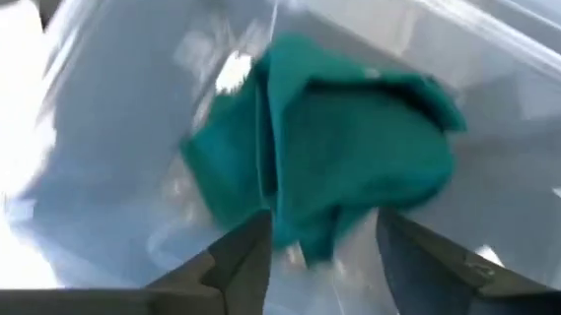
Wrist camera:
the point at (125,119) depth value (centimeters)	28.2
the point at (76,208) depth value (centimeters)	27.5
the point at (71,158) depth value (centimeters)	27.8
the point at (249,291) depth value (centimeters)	7.5
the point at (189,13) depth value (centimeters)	28.9
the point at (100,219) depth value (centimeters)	27.5
